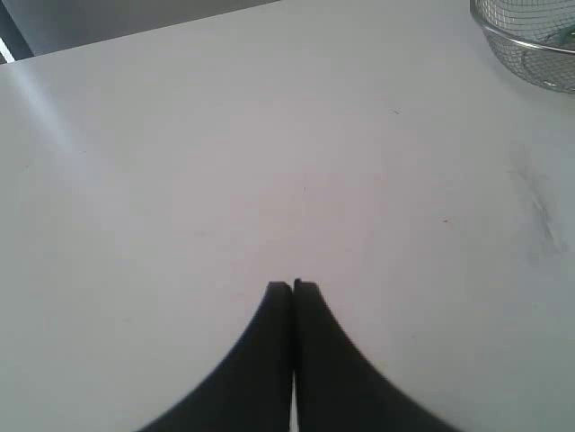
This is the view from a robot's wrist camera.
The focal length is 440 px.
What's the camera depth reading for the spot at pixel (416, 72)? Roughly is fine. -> Approx. 46cm
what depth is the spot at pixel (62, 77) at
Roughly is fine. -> Approx. 62cm
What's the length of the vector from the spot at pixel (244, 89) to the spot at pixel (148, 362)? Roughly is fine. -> Approx. 32cm
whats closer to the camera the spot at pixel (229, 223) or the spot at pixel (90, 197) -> The spot at pixel (229, 223)
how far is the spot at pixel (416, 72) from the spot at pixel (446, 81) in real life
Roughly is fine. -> Approx. 3cm
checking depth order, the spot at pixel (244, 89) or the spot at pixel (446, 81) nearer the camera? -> The spot at pixel (446, 81)
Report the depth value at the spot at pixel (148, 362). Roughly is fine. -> Approx. 26cm
